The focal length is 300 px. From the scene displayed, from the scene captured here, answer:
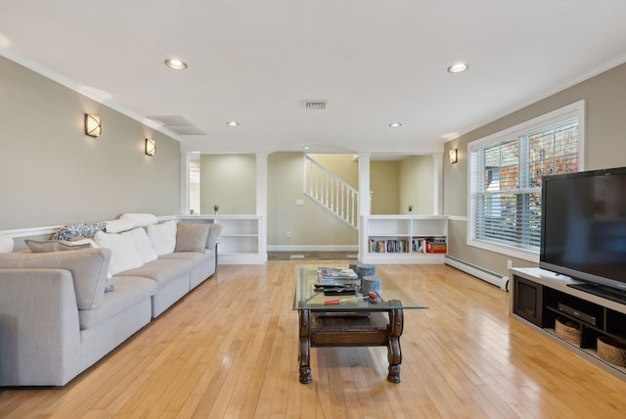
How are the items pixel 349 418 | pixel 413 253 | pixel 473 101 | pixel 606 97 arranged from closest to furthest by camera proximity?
pixel 349 418 → pixel 606 97 → pixel 473 101 → pixel 413 253

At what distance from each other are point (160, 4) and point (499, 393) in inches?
120

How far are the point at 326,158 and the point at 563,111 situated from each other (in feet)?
17.6

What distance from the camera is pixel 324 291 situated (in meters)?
2.29

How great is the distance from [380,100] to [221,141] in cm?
326

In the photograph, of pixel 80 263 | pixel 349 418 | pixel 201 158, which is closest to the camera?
pixel 349 418

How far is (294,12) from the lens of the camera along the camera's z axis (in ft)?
5.97

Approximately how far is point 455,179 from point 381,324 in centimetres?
392

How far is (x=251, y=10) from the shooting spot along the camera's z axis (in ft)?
5.92

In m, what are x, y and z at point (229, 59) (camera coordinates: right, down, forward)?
(-0.68, -1.22, 2.42)

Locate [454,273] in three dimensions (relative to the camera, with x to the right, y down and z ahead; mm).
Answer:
(2270, 1029, 4777)

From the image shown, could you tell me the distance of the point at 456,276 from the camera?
15.0ft

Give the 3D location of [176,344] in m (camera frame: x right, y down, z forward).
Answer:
(-1.10, 1.08, 2.39)

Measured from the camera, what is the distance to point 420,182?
7.03 m

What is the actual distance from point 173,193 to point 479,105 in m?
4.88

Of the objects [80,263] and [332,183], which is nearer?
[80,263]

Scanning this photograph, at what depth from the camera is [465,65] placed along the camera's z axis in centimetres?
250

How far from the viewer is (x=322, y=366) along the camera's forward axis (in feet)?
6.78

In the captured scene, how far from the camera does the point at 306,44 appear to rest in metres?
2.19

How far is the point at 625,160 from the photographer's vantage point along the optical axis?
240cm

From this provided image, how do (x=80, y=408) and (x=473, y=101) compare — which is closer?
(x=80, y=408)

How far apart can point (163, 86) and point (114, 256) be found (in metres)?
1.73

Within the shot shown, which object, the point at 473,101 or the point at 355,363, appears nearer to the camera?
the point at 355,363
